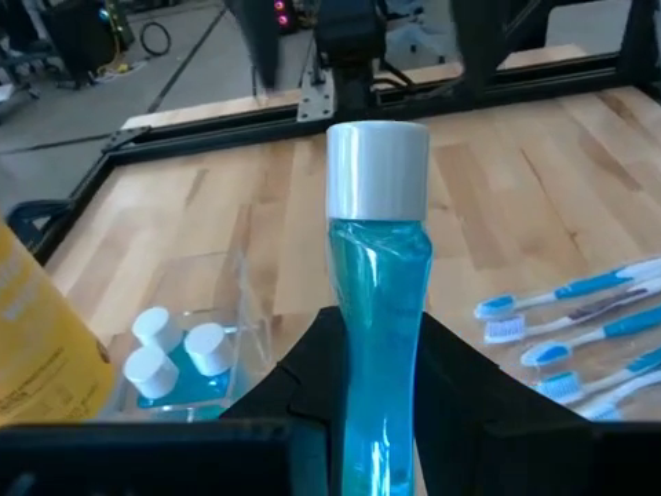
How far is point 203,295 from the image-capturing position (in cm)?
41.4

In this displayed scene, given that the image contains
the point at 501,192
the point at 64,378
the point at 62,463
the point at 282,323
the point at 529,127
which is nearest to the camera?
the point at 62,463

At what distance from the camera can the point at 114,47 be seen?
3.956 metres

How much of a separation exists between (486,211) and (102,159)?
1.739 feet

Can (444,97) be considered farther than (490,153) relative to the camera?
Yes

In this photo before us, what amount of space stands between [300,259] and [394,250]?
1.126ft

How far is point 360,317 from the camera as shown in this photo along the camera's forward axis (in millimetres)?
91

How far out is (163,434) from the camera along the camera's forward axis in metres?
0.035

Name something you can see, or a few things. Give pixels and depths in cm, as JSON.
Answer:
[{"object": "toothbrushing station", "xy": [198, 350], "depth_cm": 23.9}]

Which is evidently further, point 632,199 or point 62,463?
point 632,199

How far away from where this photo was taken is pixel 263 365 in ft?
1.081

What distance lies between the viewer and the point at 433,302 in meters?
0.360

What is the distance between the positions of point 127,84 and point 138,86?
0.494ft

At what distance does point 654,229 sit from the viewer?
38.0 centimetres

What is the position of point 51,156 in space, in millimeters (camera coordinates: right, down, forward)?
(-1786, -586, 2850)

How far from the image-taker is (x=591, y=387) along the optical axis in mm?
279

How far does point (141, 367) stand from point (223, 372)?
0.043m

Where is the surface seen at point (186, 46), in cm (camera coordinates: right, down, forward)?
(-134.3, -188.4, 417.1)
